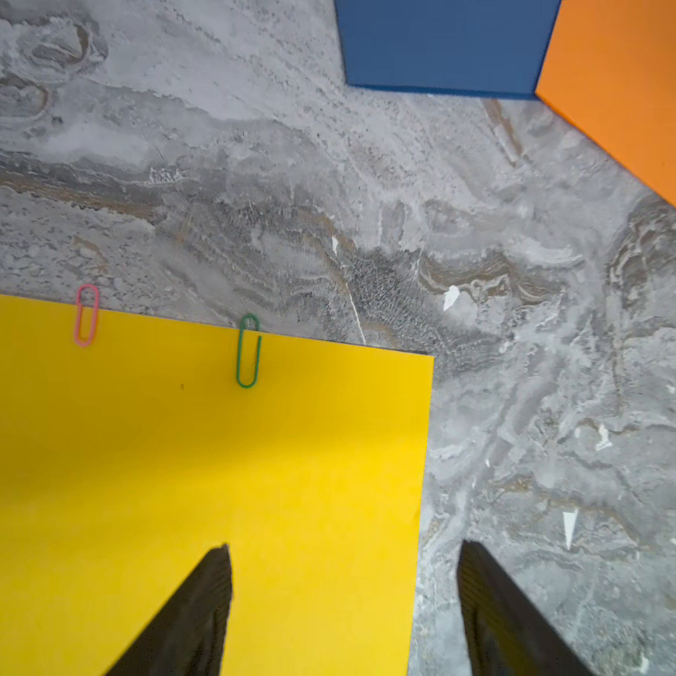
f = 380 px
Suppose the green paperclip @ <248, 352> was accidentally set down in the pink paperclip @ <86, 316>'s spot. To return it, should it go right or left in this view? -> right
Switching this landscape shot to portrait by rotating it 90 degrees to the right, is the green paperclip @ <248, 352> below or above the pink paperclip @ <86, 316>? -> below
